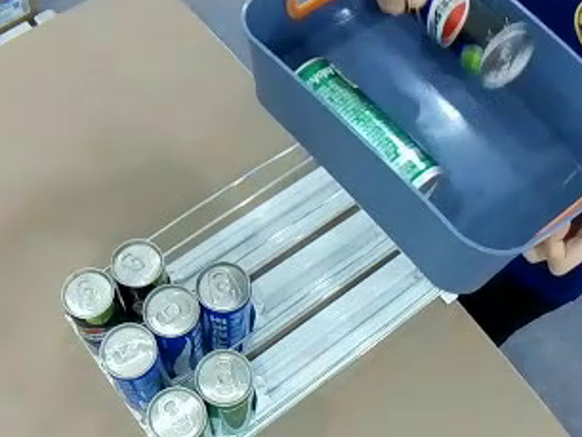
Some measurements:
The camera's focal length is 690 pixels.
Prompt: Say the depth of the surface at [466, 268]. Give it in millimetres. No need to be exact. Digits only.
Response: 467

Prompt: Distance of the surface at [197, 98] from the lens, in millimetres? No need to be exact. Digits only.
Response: 907

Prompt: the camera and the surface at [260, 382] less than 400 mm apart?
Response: nope

